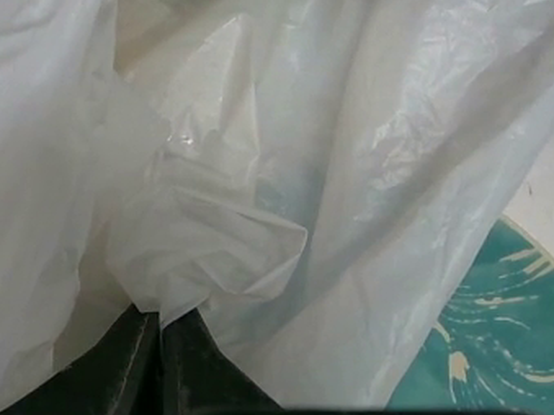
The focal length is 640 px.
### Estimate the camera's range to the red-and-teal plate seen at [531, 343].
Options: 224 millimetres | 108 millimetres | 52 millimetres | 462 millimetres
224 millimetres

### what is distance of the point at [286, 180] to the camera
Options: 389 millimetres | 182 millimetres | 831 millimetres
182 millimetres

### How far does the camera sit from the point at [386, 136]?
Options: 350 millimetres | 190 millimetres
190 millimetres

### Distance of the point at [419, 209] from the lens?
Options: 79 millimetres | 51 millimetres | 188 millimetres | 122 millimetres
188 millimetres

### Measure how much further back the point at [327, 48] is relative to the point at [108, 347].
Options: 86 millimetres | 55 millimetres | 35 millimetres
86 millimetres

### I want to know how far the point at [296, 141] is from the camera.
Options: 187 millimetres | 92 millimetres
187 millimetres

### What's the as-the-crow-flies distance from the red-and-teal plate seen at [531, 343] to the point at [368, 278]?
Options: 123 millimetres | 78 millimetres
78 millimetres

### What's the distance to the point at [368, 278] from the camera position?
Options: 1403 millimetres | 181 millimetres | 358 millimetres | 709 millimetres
181 millimetres

